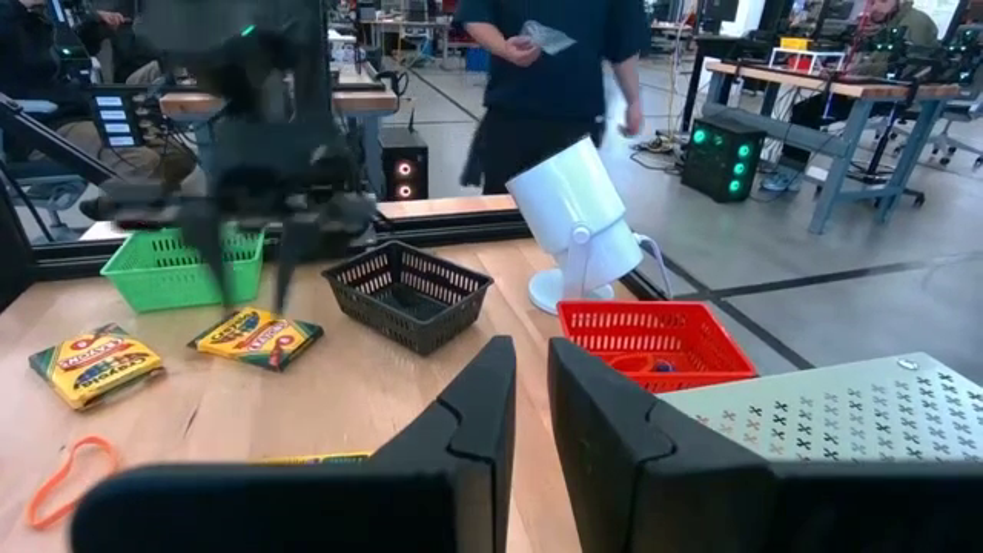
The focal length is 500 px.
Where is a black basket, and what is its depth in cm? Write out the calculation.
Location: (407, 292)
Edges: (333, 268), (472, 322)
Size in pixels = sqrt((472 - 333)**2 + (322 - 268)**2) = 149 px
Actual size ~ 16.5 cm
Distance from the camera = focal length * actual size / size in pixels = 500 * 16.5 / 149 = 55.4 cm
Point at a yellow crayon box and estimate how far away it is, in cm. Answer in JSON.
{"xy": [100, 361], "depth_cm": 45.3}
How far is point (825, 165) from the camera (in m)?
3.594
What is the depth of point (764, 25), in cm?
346.7
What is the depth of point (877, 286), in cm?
245.6
